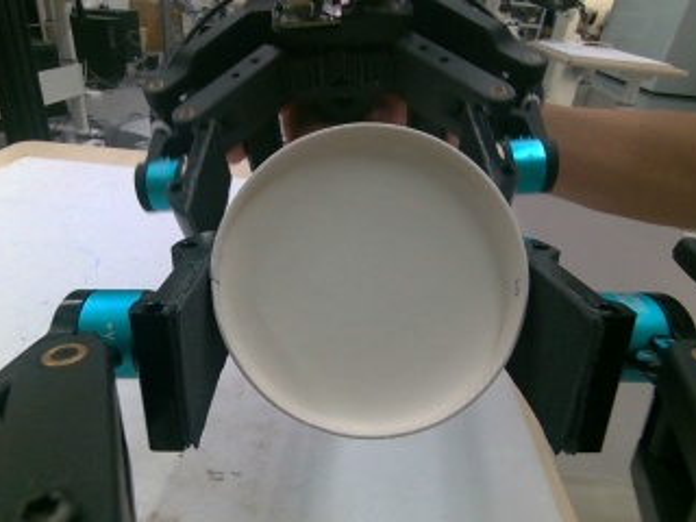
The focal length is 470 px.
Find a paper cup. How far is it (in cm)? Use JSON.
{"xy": [370, 266], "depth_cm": 8.4}
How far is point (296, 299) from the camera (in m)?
0.08
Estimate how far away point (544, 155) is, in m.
0.13
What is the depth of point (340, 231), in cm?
8.4
